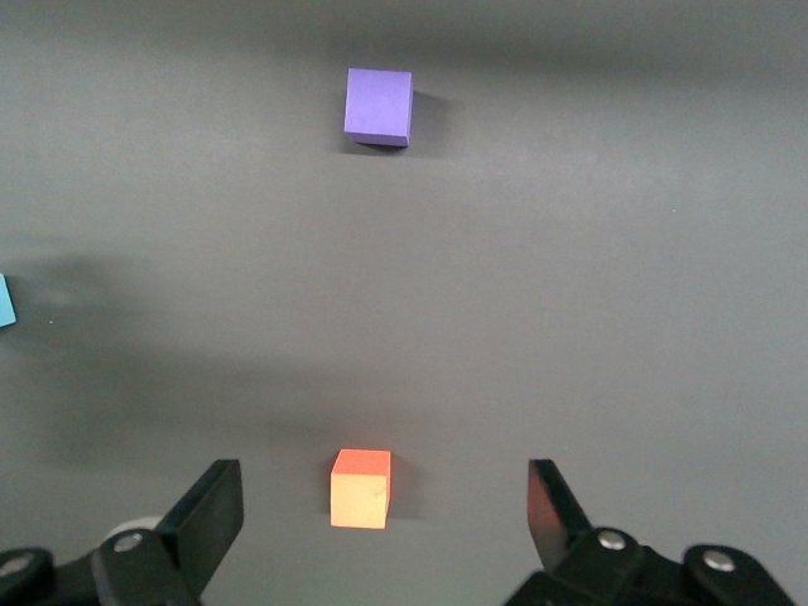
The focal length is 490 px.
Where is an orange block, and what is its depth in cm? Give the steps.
Pixel: (360, 489)
Opposite edges: (359, 528), (362, 449)
Span in the image = sqrt((362 - 359)**2 + (528 - 449)**2) = 79 px
True span ~ 8.4 cm
Depth = focal length * true span / span in the image = 490 * 8.4 / 79 = 52.1 cm
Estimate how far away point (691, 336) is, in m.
0.549
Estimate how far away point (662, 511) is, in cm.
57.8
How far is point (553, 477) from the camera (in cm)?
13.5
